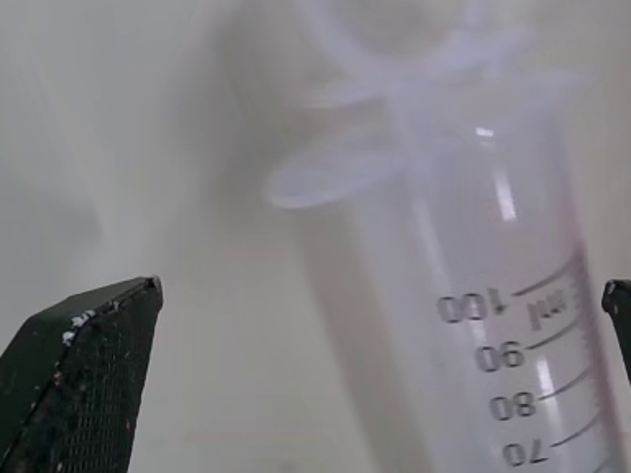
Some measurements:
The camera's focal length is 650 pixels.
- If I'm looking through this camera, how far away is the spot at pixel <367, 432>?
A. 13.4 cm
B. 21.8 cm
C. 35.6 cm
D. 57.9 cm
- A. 13.4 cm
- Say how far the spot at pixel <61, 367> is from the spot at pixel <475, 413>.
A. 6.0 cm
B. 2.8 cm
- A. 6.0 cm
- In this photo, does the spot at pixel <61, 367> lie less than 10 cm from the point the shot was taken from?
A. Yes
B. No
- A. Yes
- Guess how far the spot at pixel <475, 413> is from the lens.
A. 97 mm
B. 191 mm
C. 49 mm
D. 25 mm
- A. 97 mm
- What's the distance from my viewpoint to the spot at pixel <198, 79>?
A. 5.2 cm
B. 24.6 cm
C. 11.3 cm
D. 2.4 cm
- C. 11.3 cm
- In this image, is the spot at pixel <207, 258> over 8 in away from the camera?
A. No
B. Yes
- A. No
